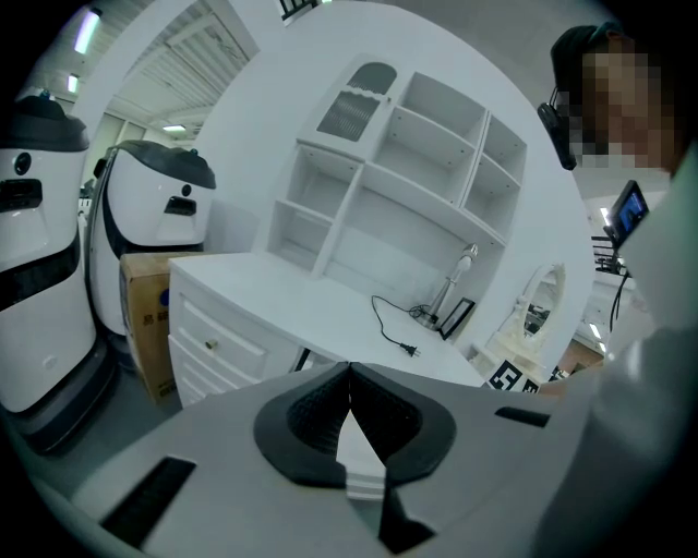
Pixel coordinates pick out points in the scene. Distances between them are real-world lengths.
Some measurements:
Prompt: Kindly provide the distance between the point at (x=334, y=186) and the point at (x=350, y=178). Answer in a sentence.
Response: They're about 11.1 cm apart.

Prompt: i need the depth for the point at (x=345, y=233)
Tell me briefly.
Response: Roughly 82.9 cm.

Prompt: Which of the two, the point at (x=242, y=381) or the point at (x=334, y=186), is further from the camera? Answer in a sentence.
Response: The point at (x=334, y=186) is more distant.

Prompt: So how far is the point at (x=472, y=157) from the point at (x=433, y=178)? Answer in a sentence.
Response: They're about 24.4 cm apart.

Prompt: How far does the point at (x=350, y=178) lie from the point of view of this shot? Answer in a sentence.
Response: The camera is 70.1 cm from the point at (x=350, y=178).

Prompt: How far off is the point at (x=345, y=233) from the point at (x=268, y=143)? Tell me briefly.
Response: Around 74.2 cm.

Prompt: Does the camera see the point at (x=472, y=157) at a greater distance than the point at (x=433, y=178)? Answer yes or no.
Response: No.

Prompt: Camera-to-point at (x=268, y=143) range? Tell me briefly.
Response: Approximately 75.6 cm.

